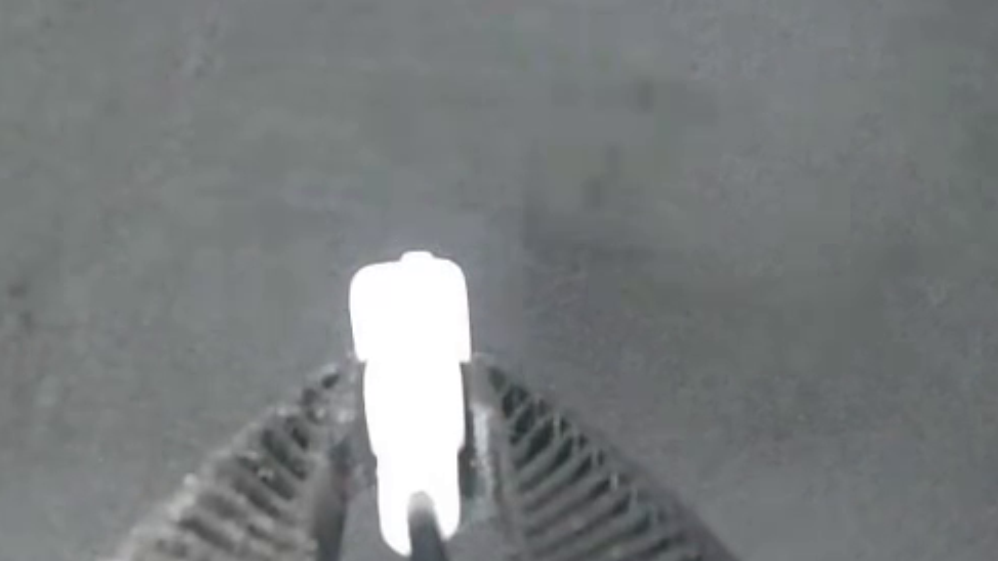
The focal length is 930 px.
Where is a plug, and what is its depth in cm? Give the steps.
Position in the image: (412, 379)
Edges: (365, 408), (463, 398)
Size in the image = √((463 - 365)² + (408 - 398)²) = 99 px
Physical size ≈ 1.3 cm
Depth = focal length · physical size / size in the image = 930 · 1.3 / 99 = 12.2 cm
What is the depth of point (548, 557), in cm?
9.0
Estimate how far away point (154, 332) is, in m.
0.15
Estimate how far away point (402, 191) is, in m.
0.15
